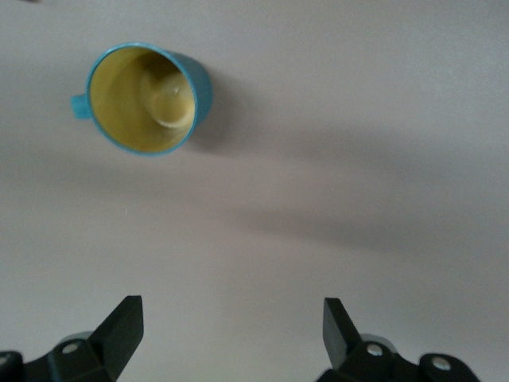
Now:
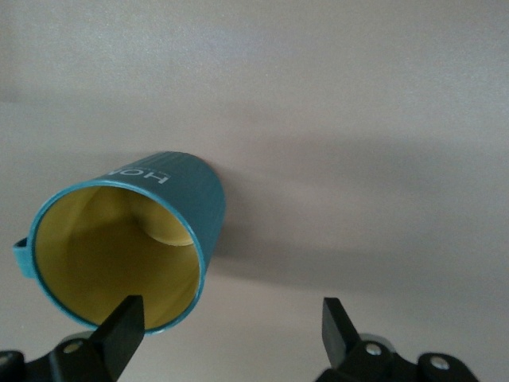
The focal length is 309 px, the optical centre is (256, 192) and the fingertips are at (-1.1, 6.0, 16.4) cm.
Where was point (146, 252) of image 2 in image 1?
[150, 122]
